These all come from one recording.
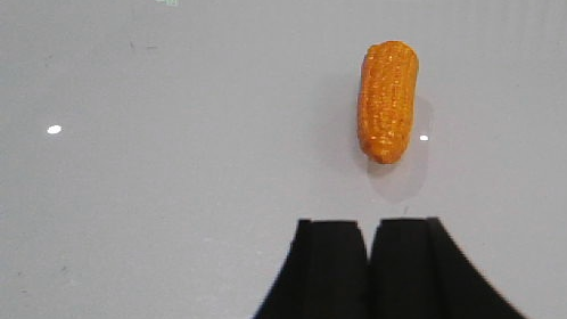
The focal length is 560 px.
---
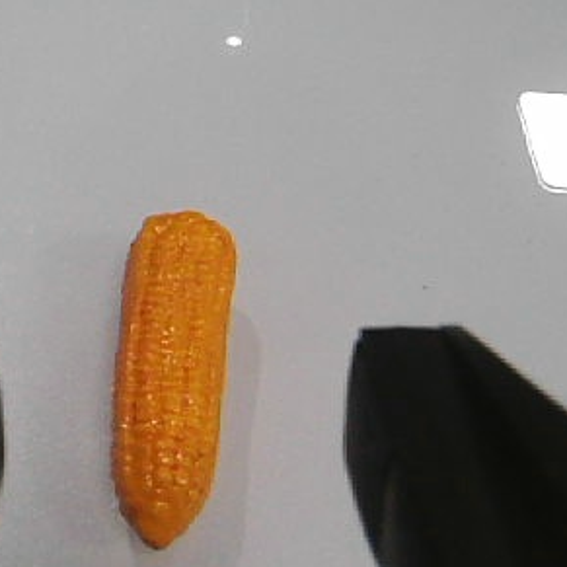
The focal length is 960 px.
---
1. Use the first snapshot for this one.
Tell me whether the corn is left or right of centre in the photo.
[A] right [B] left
A
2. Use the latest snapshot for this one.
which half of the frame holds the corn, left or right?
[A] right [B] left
B
